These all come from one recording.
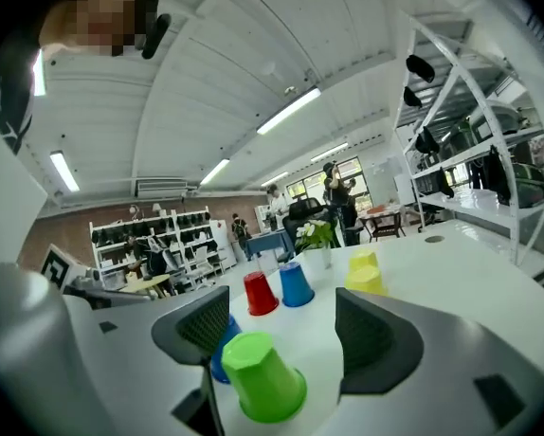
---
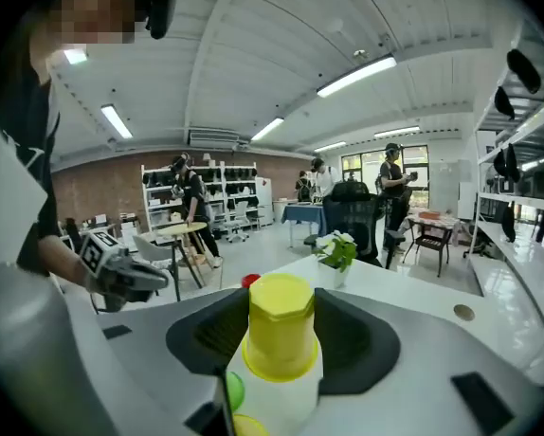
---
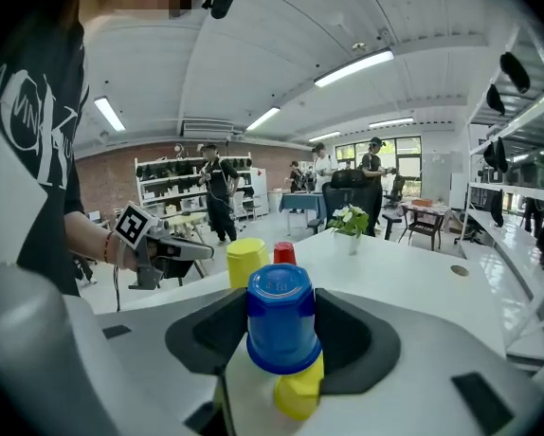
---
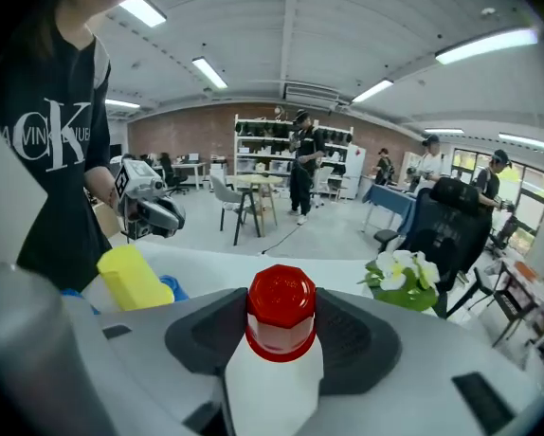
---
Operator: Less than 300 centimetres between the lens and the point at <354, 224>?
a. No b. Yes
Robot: b.
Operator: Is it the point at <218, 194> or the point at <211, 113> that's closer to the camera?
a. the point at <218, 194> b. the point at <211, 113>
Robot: a.
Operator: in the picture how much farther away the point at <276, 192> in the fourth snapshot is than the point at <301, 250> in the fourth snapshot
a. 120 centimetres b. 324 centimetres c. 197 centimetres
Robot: c.
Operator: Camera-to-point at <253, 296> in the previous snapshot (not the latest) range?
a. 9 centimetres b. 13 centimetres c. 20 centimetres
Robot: a.
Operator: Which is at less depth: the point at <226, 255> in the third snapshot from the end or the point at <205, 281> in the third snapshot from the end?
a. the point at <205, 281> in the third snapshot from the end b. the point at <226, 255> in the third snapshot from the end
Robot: a.
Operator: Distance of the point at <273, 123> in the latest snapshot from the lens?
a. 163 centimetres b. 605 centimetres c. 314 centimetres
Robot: c.
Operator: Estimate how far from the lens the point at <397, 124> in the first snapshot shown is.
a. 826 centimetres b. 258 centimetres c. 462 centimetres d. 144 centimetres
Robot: d.
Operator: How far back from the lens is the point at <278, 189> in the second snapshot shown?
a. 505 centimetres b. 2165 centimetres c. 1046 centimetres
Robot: a.
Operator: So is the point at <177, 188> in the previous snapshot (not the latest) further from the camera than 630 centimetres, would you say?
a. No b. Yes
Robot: a.
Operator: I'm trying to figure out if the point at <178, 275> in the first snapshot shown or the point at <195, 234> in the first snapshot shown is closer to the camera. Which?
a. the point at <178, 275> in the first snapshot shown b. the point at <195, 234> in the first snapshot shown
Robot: a.
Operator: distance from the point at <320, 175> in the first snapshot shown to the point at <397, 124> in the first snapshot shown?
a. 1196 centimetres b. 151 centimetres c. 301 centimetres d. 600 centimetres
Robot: c.
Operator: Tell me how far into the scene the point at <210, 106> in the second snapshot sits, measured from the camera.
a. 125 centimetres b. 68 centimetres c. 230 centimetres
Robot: c.
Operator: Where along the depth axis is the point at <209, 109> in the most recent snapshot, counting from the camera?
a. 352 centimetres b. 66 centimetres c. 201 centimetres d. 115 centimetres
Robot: a.
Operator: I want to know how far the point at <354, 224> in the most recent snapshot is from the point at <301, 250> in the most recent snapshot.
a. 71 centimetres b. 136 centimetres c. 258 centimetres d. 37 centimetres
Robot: b.
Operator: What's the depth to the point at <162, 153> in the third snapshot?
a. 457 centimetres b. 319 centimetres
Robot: b.
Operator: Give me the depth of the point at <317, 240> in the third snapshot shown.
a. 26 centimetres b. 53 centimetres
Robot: b.
